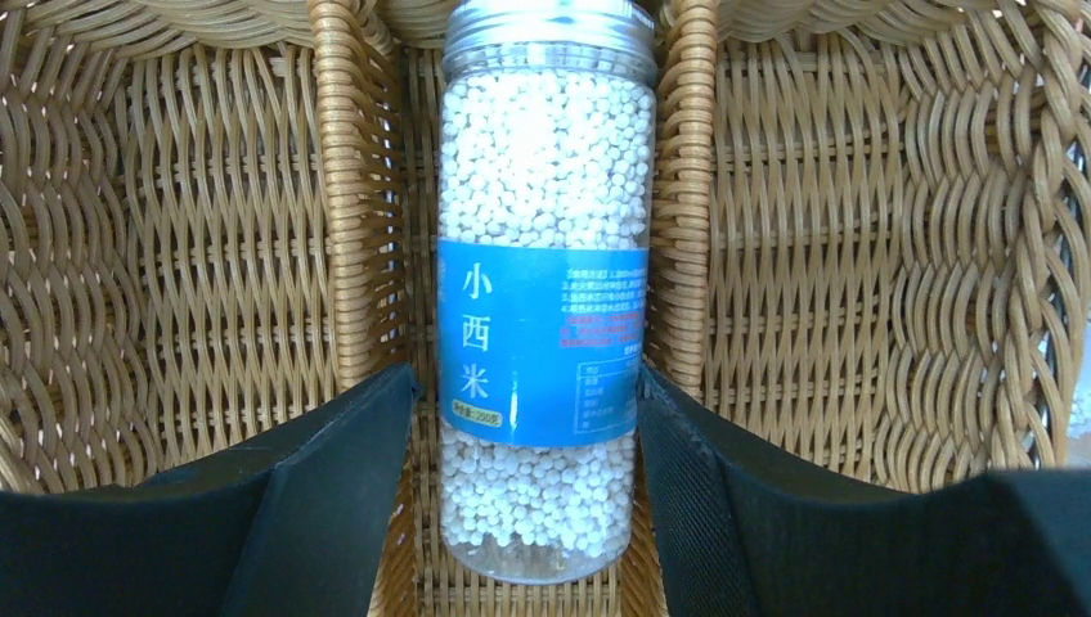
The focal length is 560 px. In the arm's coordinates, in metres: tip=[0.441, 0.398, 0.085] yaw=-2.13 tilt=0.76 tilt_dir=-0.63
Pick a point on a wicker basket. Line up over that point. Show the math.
Wicker basket: at (221, 131)
Spot straight below the gripper: (518, 377)
Gap right in the picture: about -0.096 m
Gap up in the picture: about 0.073 m
Picture right, in the arm's axes = (cos(yaw), sin(yaw)) = (cos(-2.13), sin(-2.13)) = (-0.531, -0.848)
Picture up, in the arm's axes = (-sin(yaw), cos(yaw)) = (0.848, -0.531)
Move = gap right * picture right + gap up * picture up = -0.096 * (-0.531, -0.848) + 0.073 * (0.848, -0.531) = (0.113, 0.043) m
Target = tip + move = (0.441, 0.398) + (0.113, 0.043) = (0.554, 0.441) m
Distance to move = sqrt(0.113^2 + 0.043^2) = 0.121 m
Lined up already (within 0.02 m)? 0.121 >= 0.02, so no
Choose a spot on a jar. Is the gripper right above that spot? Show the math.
Jar: at (547, 147)
Spot straight below the gripper: (518, 377)
Gap right in the picture: about 0.007 m
Gap up in the picture: about 0.058 m
Picture right, in the arm's axes = (cos(yaw), sin(yaw)) = (cos(-2.13), sin(-2.13)) = (-0.531, -0.848)
Picture up, in the arm's axes = (-sin(yaw), cos(yaw)) = (0.848, -0.531)
Move = gap right * picture right + gap up * picture up = 0.007 * (-0.531, -0.848) + 0.058 * (0.848, -0.531) = (0.045, -0.037) m
Target = tip + move = (0.441, 0.398) + (0.045, -0.037) = (0.486, 0.361) m
Distance to move = sqrt(0.045^2 + (-0.037)^2) = 0.058 m
Lined up (within 0.02 m)? 0.058 >= 0.02, so no
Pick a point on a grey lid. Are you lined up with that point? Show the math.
Grey lid: at (607, 25)
Spot straight below the gripper: (518, 377)
Gap right in the picture: about 0.021 m
Gap up in the picture: about 0.086 m
Picture right, in the arm's axes = (cos(yaw), sin(yaw)) = (cos(-2.13), sin(-2.13)) = (-0.531, -0.848)
Picture up, in the arm's axes = (-sin(yaw), cos(yaw)) = (0.848, -0.531)
Move = gap right * picture right + gap up * picture up = 0.021 * (-0.531, -0.848) + 0.086 * (0.848, -0.531) = (0.062, -0.063) m
Target = tip + move = (0.441, 0.398) + (0.062, -0.063) = (0.503, 0.335) m
Distance to move = sqrt(0.062^2 + (-0.063)^2) = 0.088 m
Lined up (within 0.02 m)? 0.088 >= 0.02, so no
